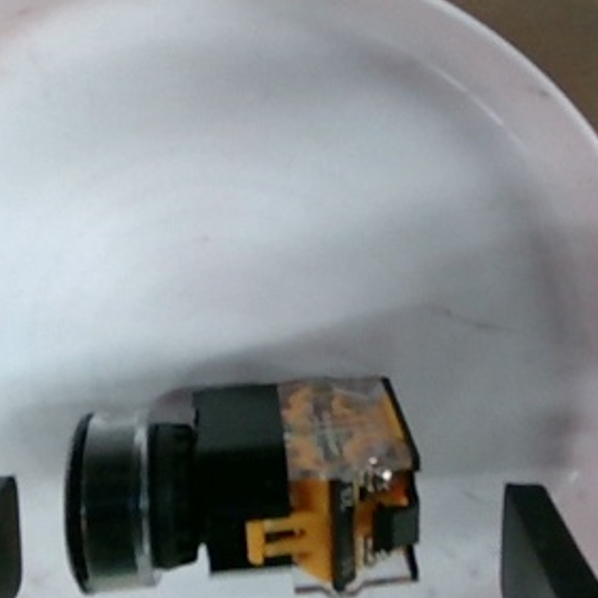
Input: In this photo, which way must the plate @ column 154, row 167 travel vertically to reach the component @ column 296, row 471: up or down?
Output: down
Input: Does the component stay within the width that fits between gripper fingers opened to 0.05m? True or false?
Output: true
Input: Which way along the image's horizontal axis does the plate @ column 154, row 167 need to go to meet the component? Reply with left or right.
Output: right
